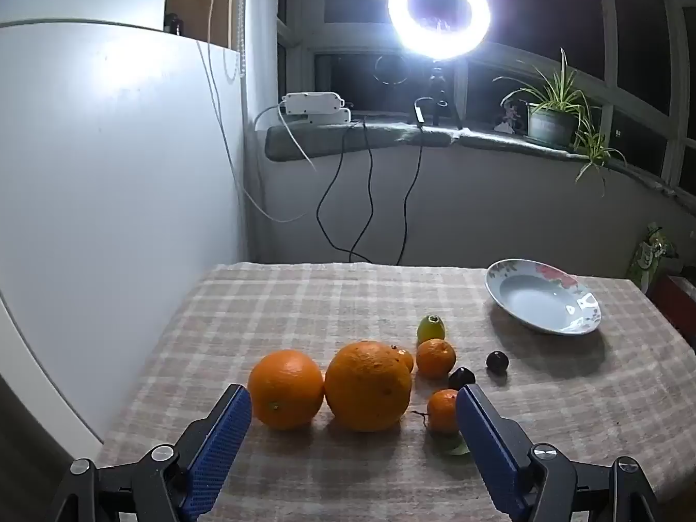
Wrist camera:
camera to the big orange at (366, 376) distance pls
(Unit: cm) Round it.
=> 23 centimetres.
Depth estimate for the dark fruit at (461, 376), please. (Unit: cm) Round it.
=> 28 centimetres.
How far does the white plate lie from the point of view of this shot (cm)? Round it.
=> 41 centimetres.
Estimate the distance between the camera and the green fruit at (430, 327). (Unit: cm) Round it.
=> 33 centimetres.
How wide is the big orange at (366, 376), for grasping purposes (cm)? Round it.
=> 7 centimetres.
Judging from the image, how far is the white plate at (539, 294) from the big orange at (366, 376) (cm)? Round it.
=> 33 centimetres.
